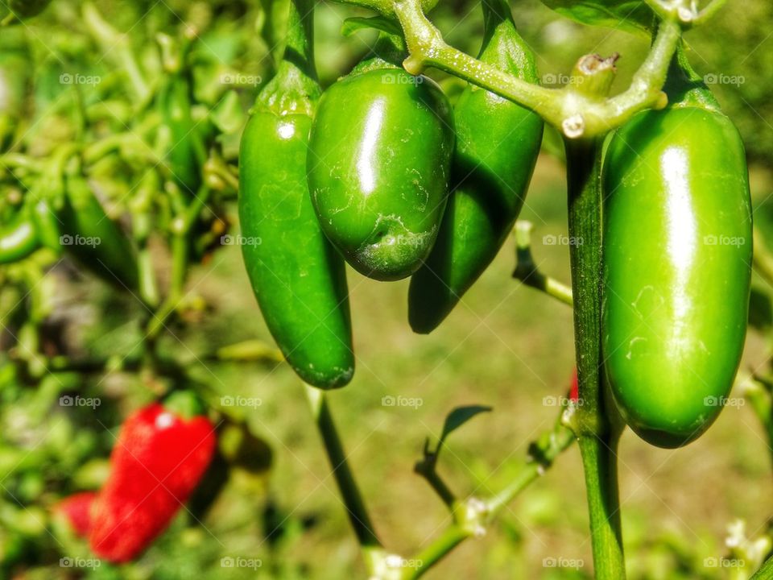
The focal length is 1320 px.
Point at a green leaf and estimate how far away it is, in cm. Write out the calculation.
Position in the image: (460, 419)
Opposite edges: (437, 445), (484, 405)
Size in pixels = √((484 - 437)² + (445 - 405)²) = 62 px
True size ≈ 1.4 cm
Distance = focal length · true size / size in pixels = 1320 · 1.4 / 62 = 29.8 cm
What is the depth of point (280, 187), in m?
0.24
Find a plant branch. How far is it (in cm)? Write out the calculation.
Position in the image: (343, 474)
Opposite edges: (307, 385), (374, 557)
Size in pixels = √((374 - 307)² + (557 - 385)²) = 185 px
True size ≈ 4.3 cm
Distance = focal length · true size / size in pixels = 1320 · 4.3 / 185 = 30.7 cm
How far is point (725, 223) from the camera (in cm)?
21.8
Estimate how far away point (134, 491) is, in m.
0.35
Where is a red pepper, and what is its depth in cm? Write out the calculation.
Position in the image: (148, 479)
Opposite edges: (105, 558), (195, 416)
Size in pixels = √((195 - 105)² + (558 - 416)²) = 168 px
True size ≈ 4.6 cm
Distance = focal length · true size / size in pixels = 1320 · 4.6 / 168 = 36.1 cm
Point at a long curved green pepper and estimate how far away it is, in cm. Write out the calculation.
Position in the image: (676, 263)
Opposite edges: (670, 444), (679, 47)
Size in pixels = √((679 - 670)² + (444 - 47)²) = 397 px
True size ≈ 6.6 cm
Distance = focal length · true size / size in pixels = 1320 · 6.6 / 397 = 21.9 cm
